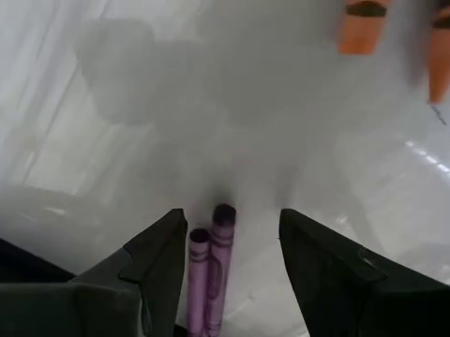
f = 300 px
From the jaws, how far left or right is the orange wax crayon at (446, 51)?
45 millimetres right to line up with the orange wax crayon at (446, 51).
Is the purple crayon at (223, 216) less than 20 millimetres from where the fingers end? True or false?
true
